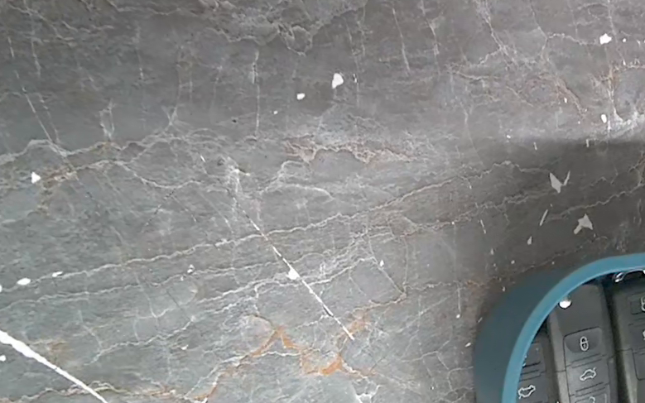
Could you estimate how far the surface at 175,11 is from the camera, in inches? 9.6in.
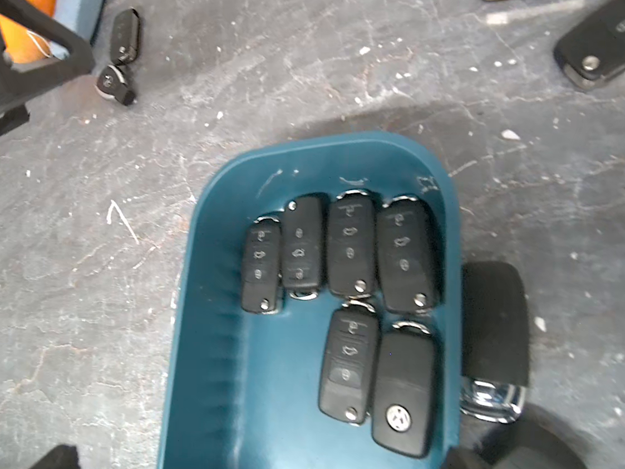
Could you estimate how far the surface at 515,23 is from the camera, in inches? 10.3in.
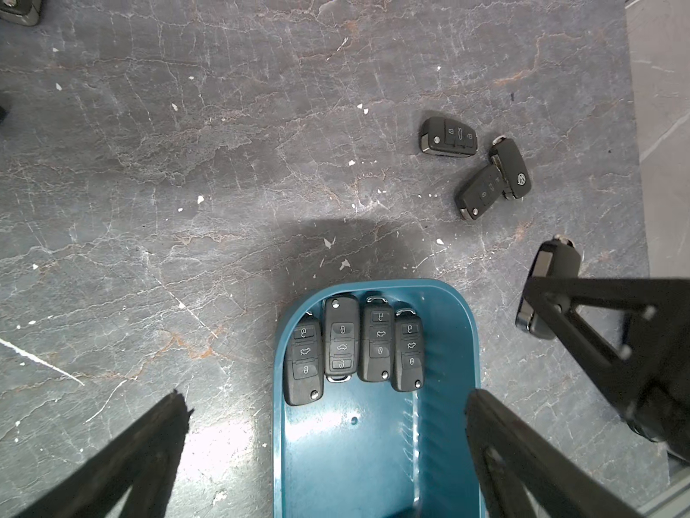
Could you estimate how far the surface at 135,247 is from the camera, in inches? 8.0in.
